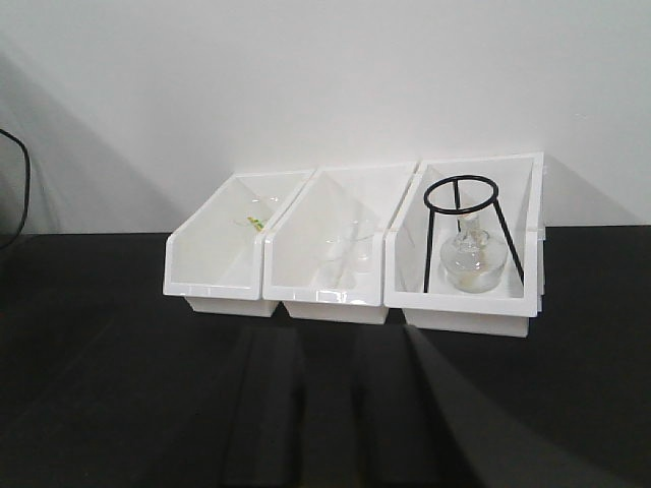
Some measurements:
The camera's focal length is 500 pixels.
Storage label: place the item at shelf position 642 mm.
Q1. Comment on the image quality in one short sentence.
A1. The image is slightly soft and grainy, with dark blurry shapes in the foreground.

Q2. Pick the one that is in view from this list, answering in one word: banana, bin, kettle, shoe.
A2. Bin

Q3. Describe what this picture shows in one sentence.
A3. Three white open-fronted bins sit in a row on a black surface against a pale wall, holding clear glassware, a black ring stand and a small yellow-green item.

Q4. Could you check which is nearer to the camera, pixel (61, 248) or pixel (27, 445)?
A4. pixel (27, 445)

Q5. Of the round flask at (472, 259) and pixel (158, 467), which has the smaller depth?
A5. pixel (158, 467)

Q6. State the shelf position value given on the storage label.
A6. 642 mm

